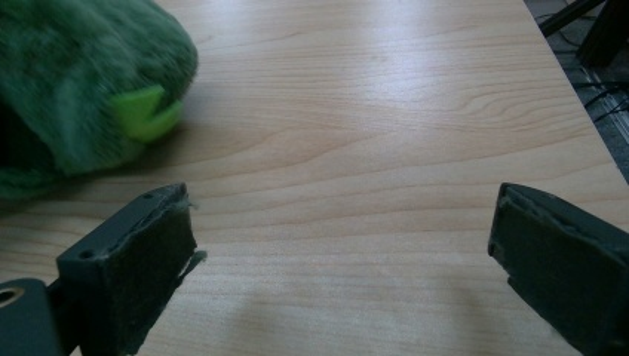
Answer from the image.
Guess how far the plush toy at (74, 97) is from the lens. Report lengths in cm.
The plush toy at (74, 97) has a depth from the camera of 12.2 cm.
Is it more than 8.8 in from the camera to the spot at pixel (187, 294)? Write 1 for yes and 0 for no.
0
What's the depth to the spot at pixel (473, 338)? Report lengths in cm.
The spot at pixel (473, 338) is at a depth of 10.0 cm.
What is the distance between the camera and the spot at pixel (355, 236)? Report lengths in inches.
The camera is separated from the spot at pixel (355, 236) by 5.0 in.
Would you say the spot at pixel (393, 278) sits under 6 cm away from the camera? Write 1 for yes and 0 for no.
0
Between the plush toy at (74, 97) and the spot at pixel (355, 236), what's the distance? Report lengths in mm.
Going straight from the plush toy at (74, 97) to the spot at pixel (355, 236) covers 120 mm.
